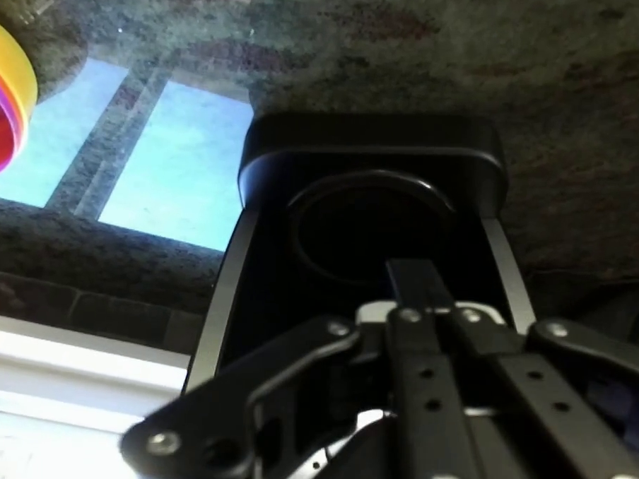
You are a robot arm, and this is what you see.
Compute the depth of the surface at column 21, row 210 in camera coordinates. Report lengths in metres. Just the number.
0.48
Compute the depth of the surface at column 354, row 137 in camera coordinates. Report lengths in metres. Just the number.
0.36
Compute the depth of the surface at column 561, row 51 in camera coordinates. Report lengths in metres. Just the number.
0.34
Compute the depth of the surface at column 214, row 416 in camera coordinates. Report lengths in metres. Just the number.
0.09
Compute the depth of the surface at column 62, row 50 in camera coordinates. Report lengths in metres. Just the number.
0.36
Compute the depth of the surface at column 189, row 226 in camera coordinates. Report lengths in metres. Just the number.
0.48
